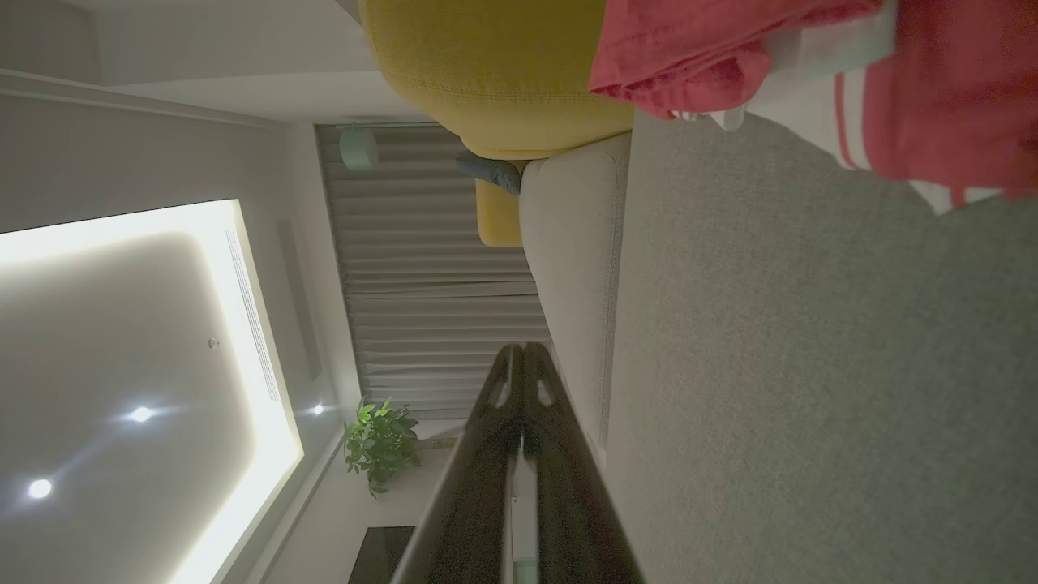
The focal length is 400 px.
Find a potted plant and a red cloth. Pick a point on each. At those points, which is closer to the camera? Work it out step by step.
Potted plant: pixel (379, 435), depth ~ 355.1 cm
Red cloth: pixel (683, 59), depth ~ 13.7 cm
Comparison: 13.7 < 355.1
Answer: red cloth
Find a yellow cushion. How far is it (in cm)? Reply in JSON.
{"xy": [484, 59], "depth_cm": 45.4}
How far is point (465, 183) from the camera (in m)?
3.570
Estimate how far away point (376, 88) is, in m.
1.915
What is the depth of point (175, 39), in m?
1.530
